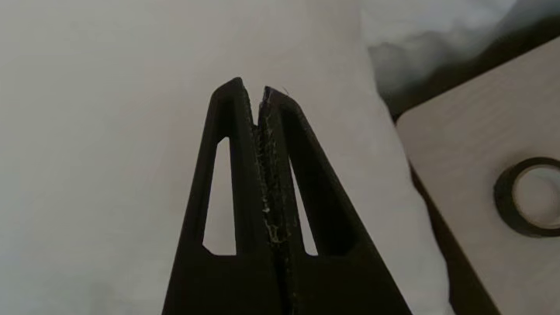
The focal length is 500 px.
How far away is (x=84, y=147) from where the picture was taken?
0.829 ft

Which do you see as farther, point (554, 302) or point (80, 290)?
point (554, 302)

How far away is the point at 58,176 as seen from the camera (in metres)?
0.25

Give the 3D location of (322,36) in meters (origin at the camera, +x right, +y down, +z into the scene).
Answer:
(0.023, -0.069, 0.287)

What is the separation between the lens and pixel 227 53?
265 millimetres

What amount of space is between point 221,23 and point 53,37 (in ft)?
0.30

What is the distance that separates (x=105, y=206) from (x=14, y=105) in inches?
2.87

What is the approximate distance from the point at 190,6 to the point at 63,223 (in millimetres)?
133

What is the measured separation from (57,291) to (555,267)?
1.105ft

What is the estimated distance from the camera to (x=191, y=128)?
0.838ft

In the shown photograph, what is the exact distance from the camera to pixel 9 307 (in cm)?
26.4

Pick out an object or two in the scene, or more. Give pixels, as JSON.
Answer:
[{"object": "tape ring", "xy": [540, 198]}]

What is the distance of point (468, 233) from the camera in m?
0.39

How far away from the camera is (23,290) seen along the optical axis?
0.26m

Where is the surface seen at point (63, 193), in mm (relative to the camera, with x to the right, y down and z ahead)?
(-114, 19, 252)

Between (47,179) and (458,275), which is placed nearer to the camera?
(47,179)

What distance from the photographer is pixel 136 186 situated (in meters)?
0.25
